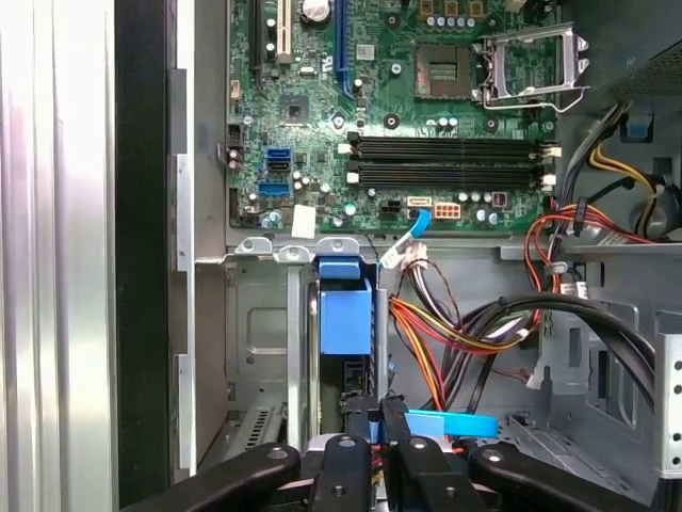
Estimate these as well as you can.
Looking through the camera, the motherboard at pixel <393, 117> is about 309 millimeters away.
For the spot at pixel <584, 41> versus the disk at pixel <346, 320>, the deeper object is the spot at pixel <584, 41>.
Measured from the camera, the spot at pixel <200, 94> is 243 millimeters away.
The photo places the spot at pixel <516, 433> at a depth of 308 millimeters.
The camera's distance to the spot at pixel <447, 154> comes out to 307 millimeters.
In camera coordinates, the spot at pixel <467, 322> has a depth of 284 millimeters.
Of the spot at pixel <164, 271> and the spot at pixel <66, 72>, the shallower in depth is the spot at pixel <164, 271>.
